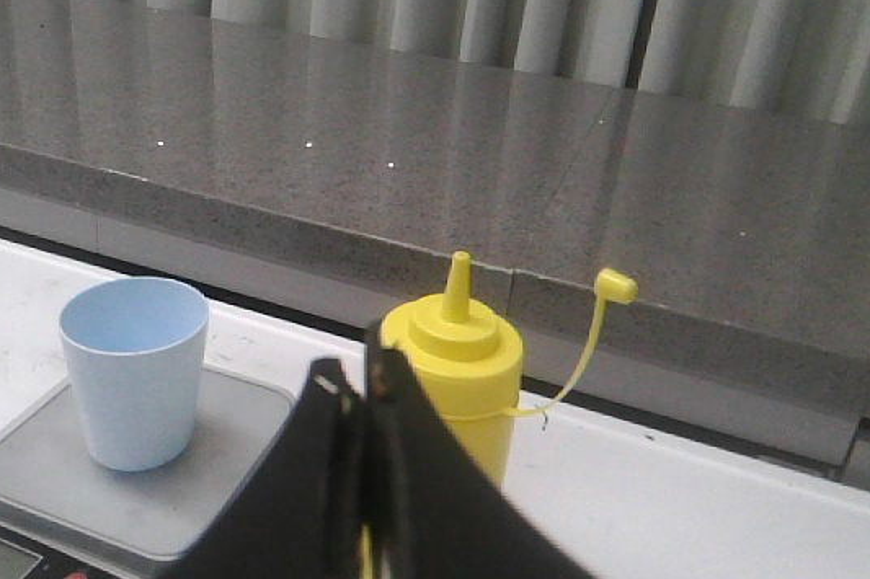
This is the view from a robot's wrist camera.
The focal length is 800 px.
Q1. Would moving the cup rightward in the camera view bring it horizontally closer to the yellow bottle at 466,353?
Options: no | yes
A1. yes

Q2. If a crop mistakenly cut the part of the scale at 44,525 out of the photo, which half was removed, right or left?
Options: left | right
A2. left

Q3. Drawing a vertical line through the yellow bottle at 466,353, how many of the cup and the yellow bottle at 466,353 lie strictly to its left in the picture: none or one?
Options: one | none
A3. one

